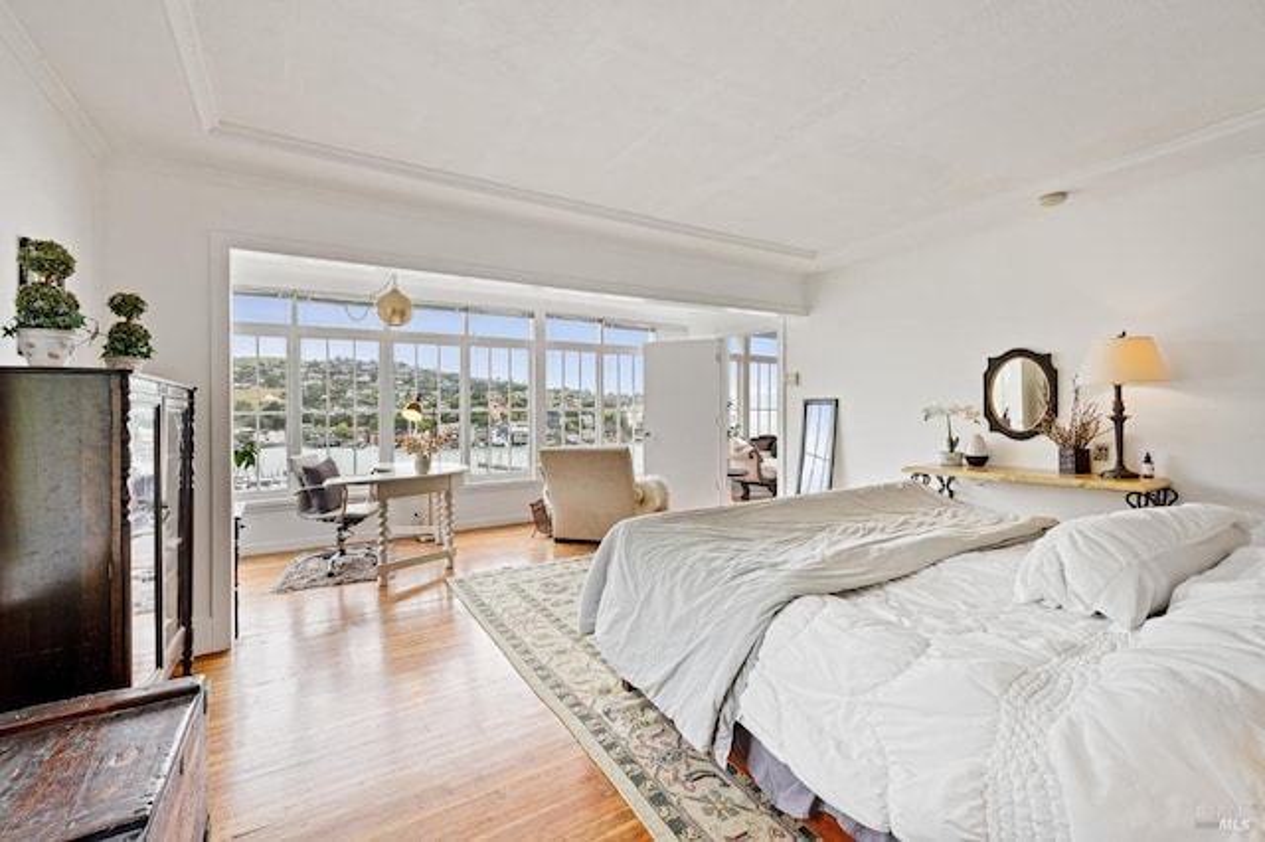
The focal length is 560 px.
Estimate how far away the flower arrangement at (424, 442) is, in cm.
432.0
